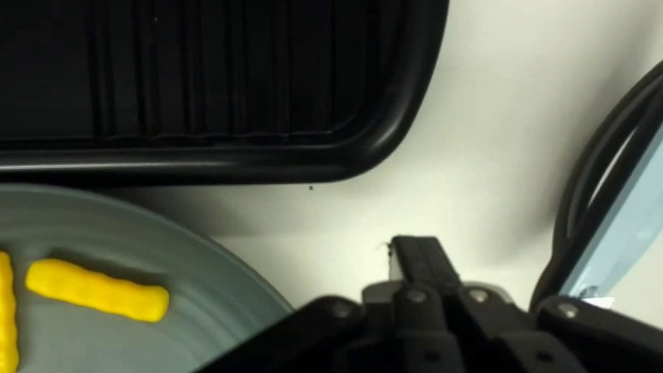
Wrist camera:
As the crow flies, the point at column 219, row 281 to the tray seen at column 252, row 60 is 0.09 m.
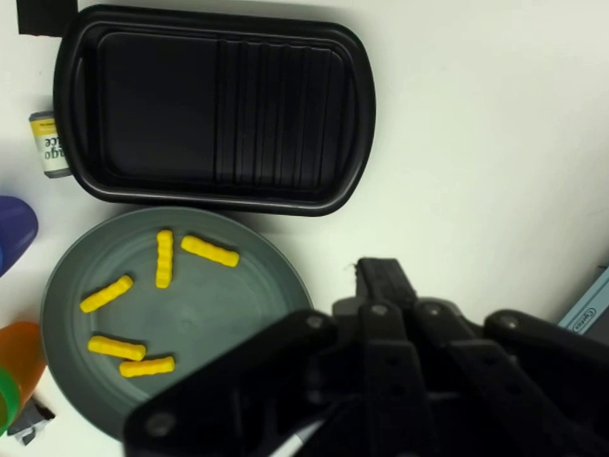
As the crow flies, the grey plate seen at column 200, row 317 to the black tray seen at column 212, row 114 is 0.19 m.
